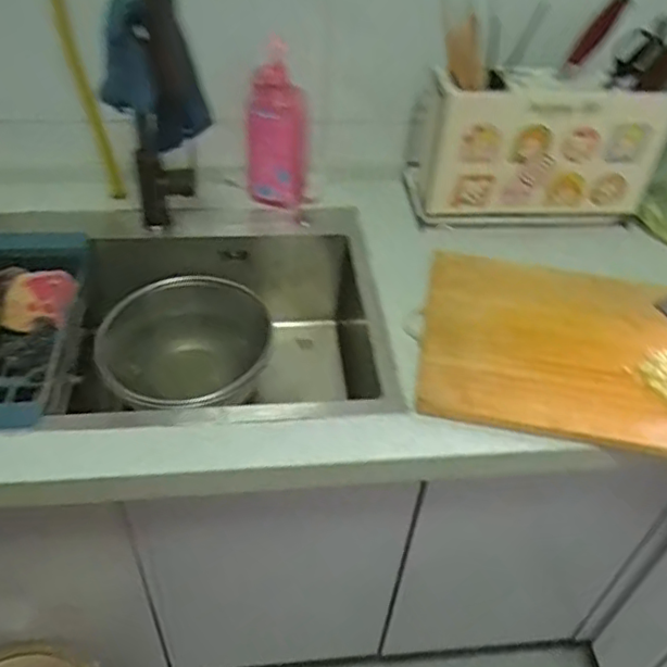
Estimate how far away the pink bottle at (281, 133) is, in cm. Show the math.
Opposite edges: (277, 38), (277, 207)
True size: about 26.5 cm
Apparent size = 207 - 38 = 169 px
Focal length: about 670 px
Depth = focal length * true size / apparent size = 670 * 26.5 / 169 = 105.1 cm
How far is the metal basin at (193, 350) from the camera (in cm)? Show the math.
Opposite edges: (94, 342), (271, 342)
True size: about 28.0 cm
Apparent size = 271 - 94 = 177 px
Depth = focal length * true size / apparent size = 670 * 28.0 / 177 = 106.0 cm
